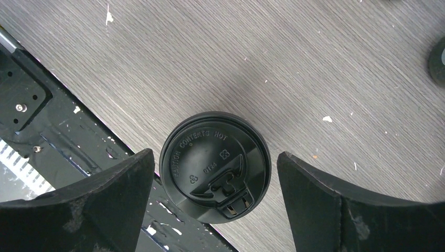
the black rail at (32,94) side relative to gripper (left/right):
left
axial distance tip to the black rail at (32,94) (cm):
13
